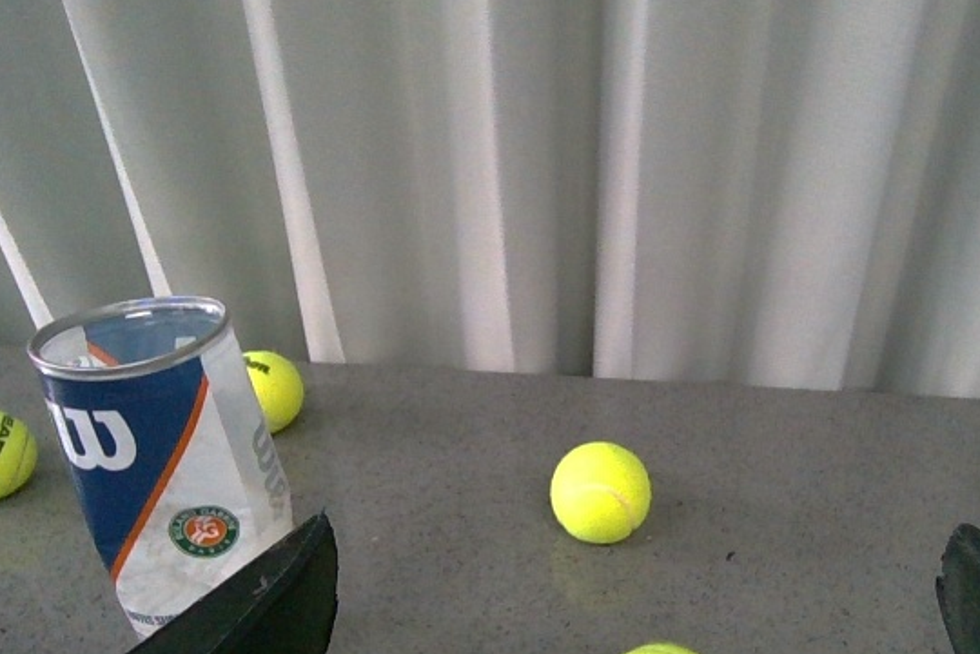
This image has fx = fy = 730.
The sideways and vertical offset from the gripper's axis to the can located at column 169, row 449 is 17.5 centimeters to the left and 10.7 centimeters down.
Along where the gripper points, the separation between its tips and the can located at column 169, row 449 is 16.9 centimeters.
